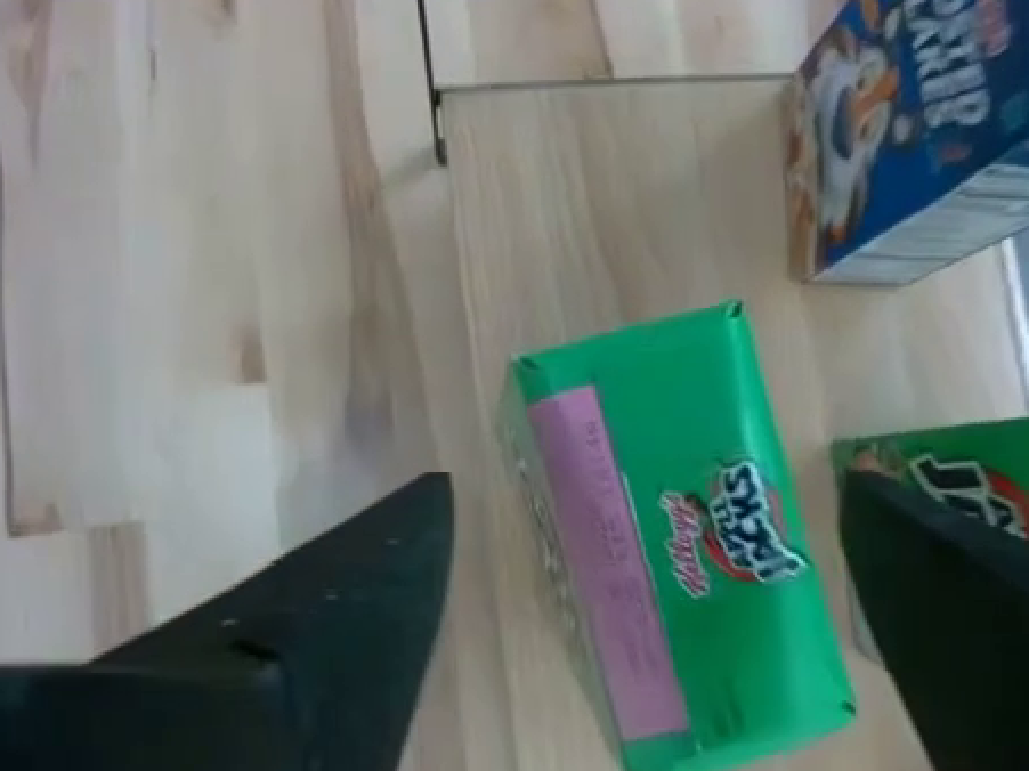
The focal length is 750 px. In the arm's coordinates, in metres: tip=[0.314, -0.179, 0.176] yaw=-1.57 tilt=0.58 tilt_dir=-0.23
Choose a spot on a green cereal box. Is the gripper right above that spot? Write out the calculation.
Green cereal box: pixel (674, 544)
Spot straight below the gripper: (649, 519)
Offset right in the image ≈ 0.004 m
Offset up in the image ≈ -0.004 m
Image right, in the arm's axes = (cos(yaw), sin(yaw)) = (cos(-1.57), sin(-1.57)) = (0.001, -1.000)
Image up, in the arm's axes = (-sin(yaw), cos(yaw)) = (1.000, 0.001)
Move = offset right · image right + offset up · image up = 0.004 · (0.001, -1.000) + (-0.004) · (1.000, 0.001) = (-0.004, -0.004) m
Goal = tip + move = (0.314, -0.179) + (-0.004, -0.004) = (0.310, -0.183) m
Distance to move = √((-0.004)² + (-0.004)²) = 0.006 m
Lined up (within 0.02 m)? 0.006 < 0.02, so yes
